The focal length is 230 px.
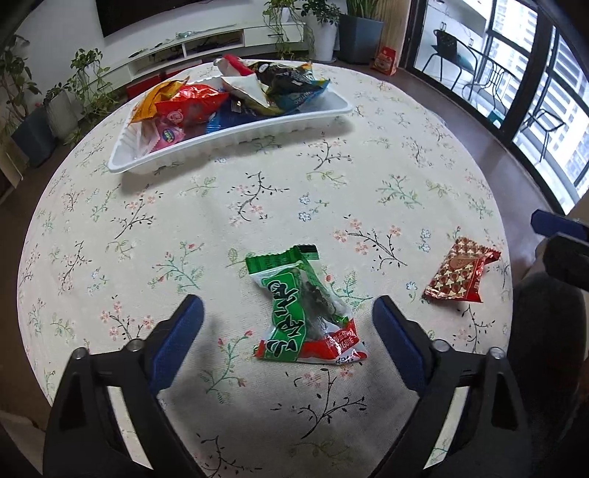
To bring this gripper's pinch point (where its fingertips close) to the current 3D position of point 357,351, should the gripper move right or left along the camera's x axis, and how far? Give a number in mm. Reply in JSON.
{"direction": "right", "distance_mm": 39}

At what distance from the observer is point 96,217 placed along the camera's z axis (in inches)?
6.57

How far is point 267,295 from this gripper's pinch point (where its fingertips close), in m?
0.012

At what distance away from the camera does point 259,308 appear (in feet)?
0.425

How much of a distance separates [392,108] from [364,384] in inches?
13.21

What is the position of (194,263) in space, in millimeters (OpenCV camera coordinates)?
(-63, 19, 145)

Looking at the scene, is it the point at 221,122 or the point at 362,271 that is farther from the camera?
the point at 221,122

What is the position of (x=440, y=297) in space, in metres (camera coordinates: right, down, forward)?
(0.102, 0.041, 0.123)

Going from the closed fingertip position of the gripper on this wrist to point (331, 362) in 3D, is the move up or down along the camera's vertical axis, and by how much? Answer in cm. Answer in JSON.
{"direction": "down", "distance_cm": 3.4}

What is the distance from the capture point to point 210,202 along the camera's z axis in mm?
173

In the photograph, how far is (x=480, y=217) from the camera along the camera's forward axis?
0.546 ft

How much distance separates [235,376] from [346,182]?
16.6 cm

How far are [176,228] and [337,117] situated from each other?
216 millimetres

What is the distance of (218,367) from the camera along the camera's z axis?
109 millimetres

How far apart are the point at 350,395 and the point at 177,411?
0.101 metres

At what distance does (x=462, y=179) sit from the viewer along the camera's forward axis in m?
0.196

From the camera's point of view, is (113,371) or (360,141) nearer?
(113,371)

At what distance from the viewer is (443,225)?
0.531 feet

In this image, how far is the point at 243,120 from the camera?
21.4 cm

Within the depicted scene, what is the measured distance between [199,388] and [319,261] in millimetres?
110

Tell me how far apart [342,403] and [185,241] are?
0.148 meters

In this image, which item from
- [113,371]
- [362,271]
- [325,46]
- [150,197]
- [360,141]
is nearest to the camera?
[113,371]

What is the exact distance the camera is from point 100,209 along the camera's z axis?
17.2 cm

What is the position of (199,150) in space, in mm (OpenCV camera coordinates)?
(-86, -84, 200)

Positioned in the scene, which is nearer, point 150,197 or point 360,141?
point 150,197

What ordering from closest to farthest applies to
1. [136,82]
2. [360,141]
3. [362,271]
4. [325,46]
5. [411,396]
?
[411,396] < [362,271] < [360,141] < [136,82] < [325,46]

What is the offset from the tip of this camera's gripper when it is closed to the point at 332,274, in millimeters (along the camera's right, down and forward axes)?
(29, -11, 12)
